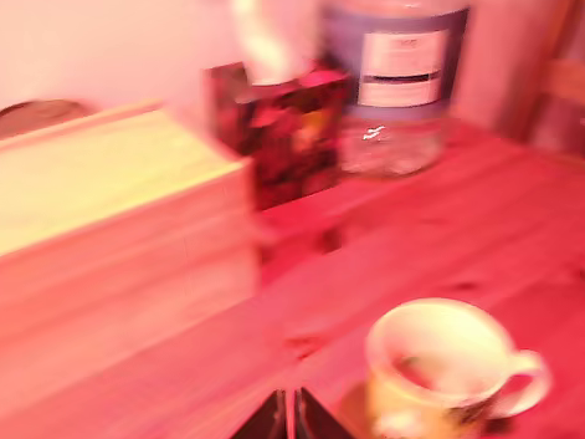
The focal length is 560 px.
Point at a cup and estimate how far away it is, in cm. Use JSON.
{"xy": [442, 361], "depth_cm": 39.3}
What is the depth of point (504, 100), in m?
0.91
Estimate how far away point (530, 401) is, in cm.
37.2
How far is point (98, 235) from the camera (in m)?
0.37
